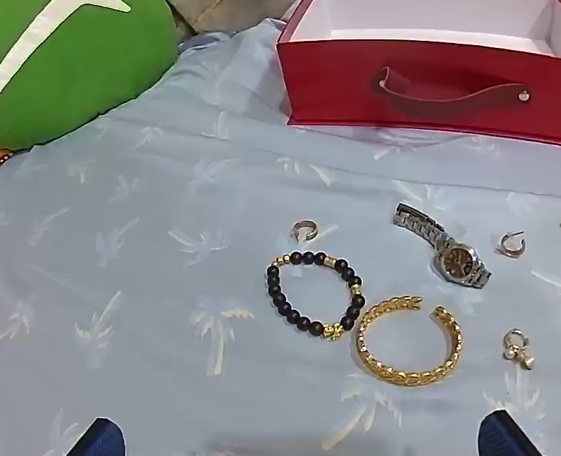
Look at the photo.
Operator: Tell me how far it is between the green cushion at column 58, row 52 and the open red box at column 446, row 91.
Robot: 18.5in
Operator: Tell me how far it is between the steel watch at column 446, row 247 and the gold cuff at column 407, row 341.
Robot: 2.7in
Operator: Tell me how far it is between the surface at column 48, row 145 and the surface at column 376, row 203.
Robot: 17.4in
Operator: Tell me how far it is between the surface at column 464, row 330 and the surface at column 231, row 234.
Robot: 7.0in
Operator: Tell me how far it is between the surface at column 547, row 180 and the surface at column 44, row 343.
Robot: 16.4in
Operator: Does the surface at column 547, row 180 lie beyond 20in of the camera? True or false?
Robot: False
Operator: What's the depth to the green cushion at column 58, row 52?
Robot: 19.3in
